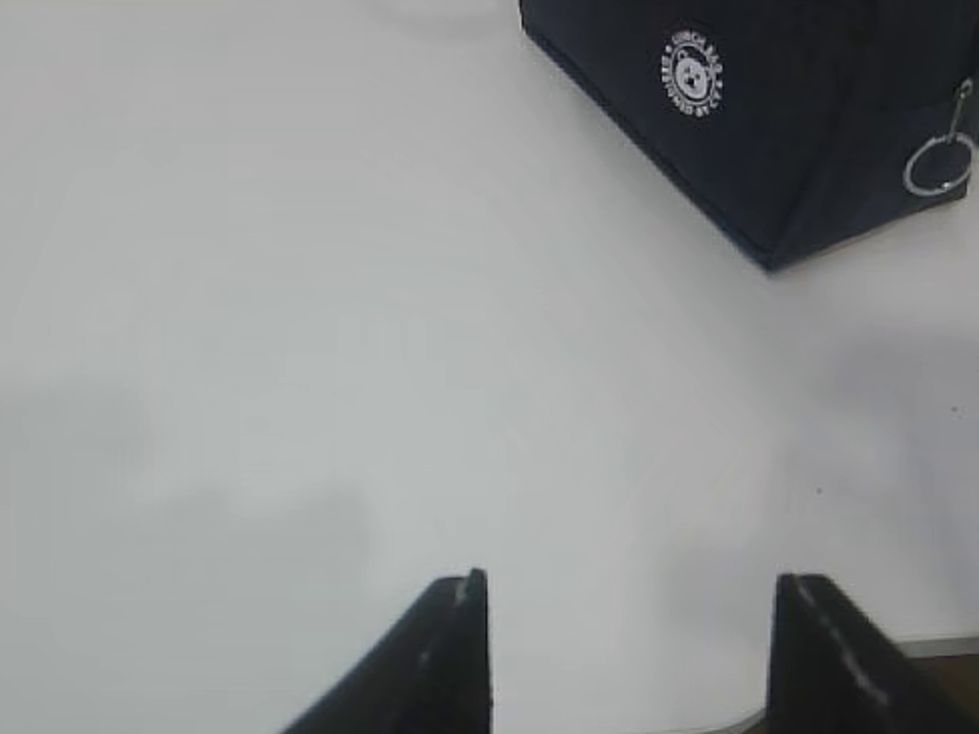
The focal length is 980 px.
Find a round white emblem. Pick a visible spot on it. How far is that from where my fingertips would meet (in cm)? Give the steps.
Where the fingertips would meet: at (632, 645), depth ≈ 12.0 cm
Round white emblem: at (691, 69), depth ≈ 39.4 cm
Forward = object depth - fingertip depth = 39.4 - 12.0 = 27.4 cm
Right of the fingertips ≈ 2.8 cm
Down from the fingertips ≈ -15.8 cm
Straight-line distance = √(forward² + right² + down²) = √(27.4² + 2.8² + (-15.8)²) = 31.8 cm
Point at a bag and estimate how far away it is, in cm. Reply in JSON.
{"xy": [803, 79], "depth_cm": 35.5}
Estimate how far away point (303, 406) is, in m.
0.360
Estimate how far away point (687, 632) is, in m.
0.317
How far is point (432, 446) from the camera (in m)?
0.353
